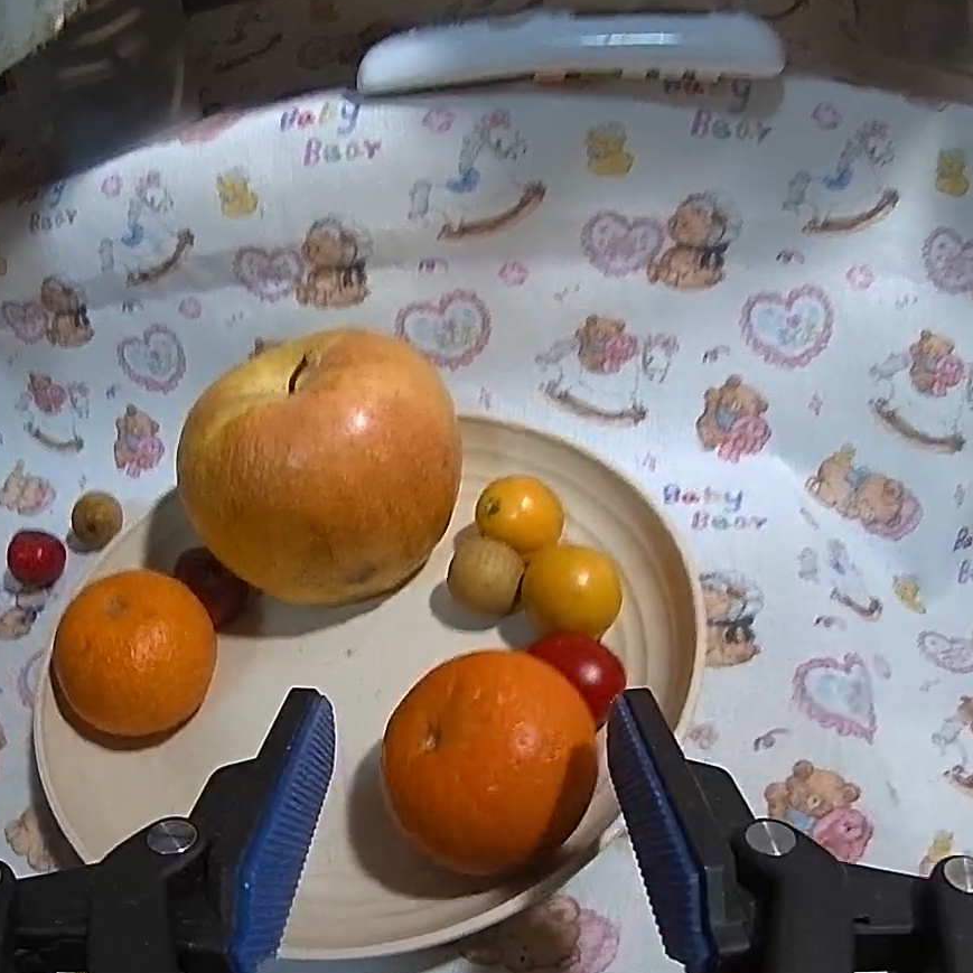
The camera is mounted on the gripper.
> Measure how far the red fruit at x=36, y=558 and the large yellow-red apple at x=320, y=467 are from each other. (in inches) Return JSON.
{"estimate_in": 6.2}
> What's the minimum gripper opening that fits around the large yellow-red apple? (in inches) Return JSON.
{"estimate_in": 3.2}
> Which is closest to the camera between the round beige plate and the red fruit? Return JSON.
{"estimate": "round beige plate"}
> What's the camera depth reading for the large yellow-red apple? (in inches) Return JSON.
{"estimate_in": 6.6}
